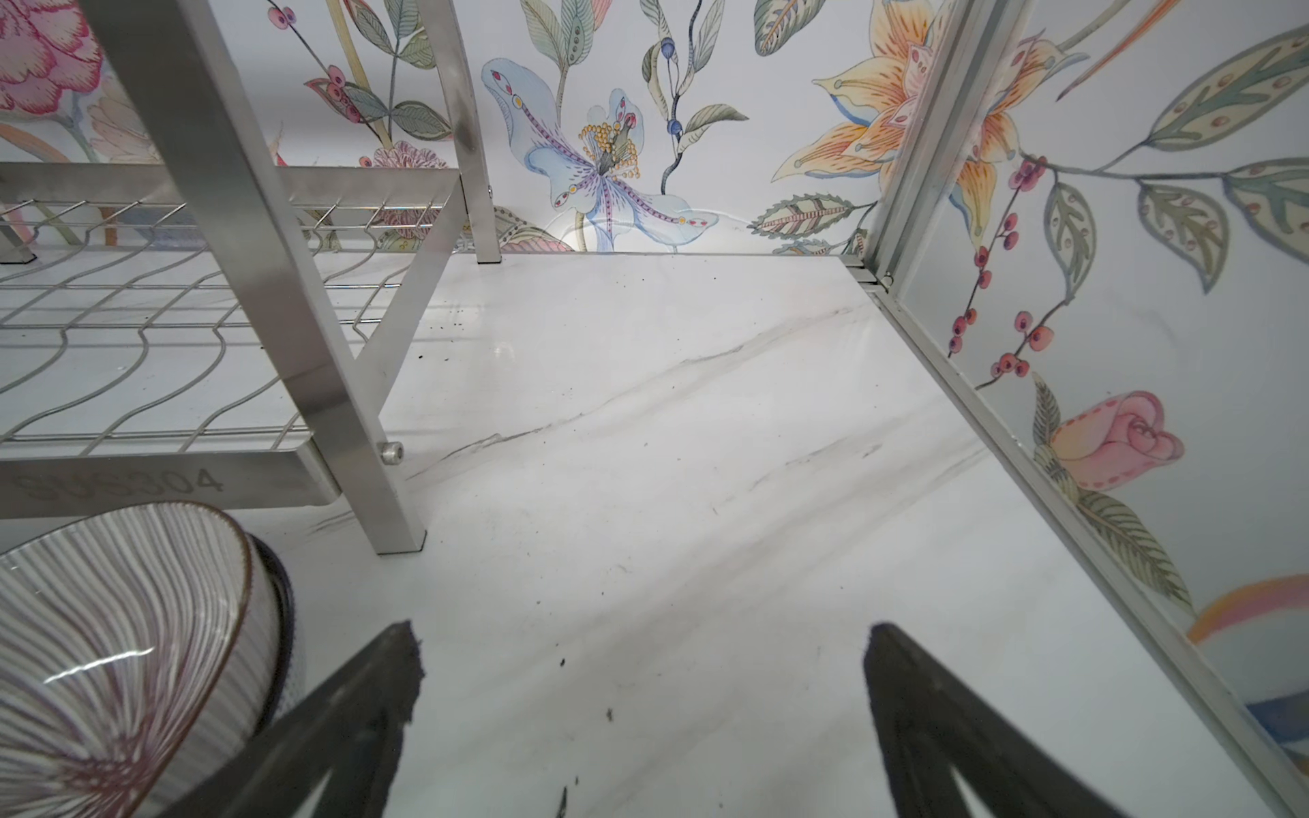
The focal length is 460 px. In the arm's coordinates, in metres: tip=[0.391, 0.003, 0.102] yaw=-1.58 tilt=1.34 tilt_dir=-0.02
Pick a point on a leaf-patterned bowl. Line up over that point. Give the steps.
Leaf-patterned bowl: pixel (147, 620)
Spot straight below the gripper: (622, 774)
Gap right in the image ≈ -0.148 m
Gap up in the image ≈ 0.027 m
Image right, in the arm's axes = (cos(yaw), sin(yaw)) = (cos(-1.58), sin(-1.58)) = (-0.009, -1.000)
Image up, in the arm's axes = (-sin(yaw), cos(yaw)) = (1.000, -0.009)
Move = gap right × image right + gap up × image up = -0.148 × (-0.009, -1.000) + 0.027 × (1.000, -0.009) = (0.028, 0.148) m
Target = tip + move = (0.391, 0.003) + (0.028, 0.148) = (0.419, 0.151) m
Distance to move = √(0.028² + 0.148²) = 0.151 m
Lined up before the move (within 0.02 m)? 0.151 ≥ 0.02, so no
